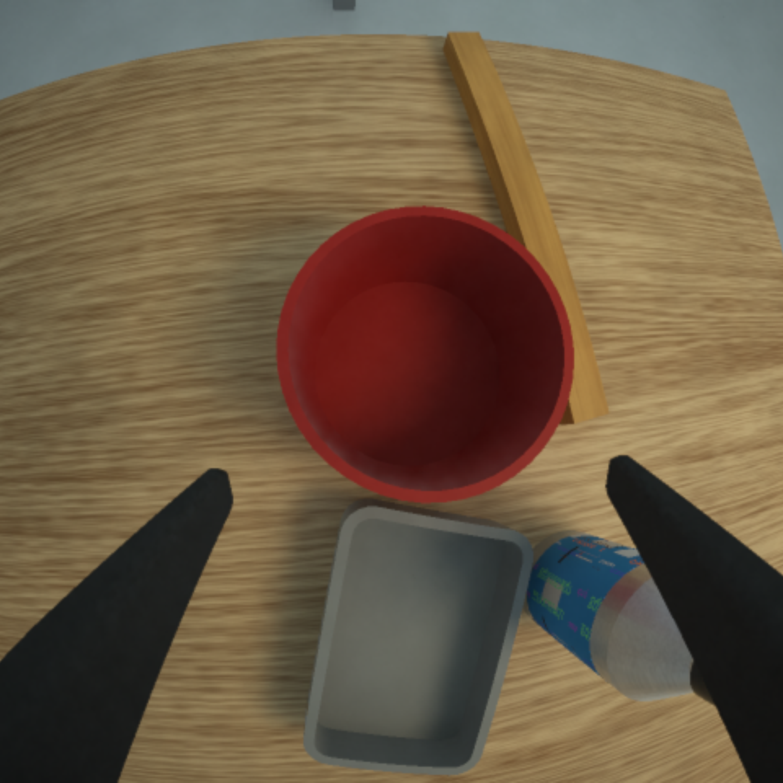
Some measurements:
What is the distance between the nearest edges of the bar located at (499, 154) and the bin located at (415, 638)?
around 6.9 centimeters
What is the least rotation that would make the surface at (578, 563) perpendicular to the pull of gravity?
around 90°
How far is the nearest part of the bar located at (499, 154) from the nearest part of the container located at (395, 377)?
around 2.1 centimeters
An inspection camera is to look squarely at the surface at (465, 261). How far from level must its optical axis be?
around 5°
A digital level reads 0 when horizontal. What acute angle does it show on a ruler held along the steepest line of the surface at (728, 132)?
around 0°
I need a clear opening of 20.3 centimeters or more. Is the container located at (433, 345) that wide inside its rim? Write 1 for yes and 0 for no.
0
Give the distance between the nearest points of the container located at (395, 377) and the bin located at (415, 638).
around 1.0 centimeters
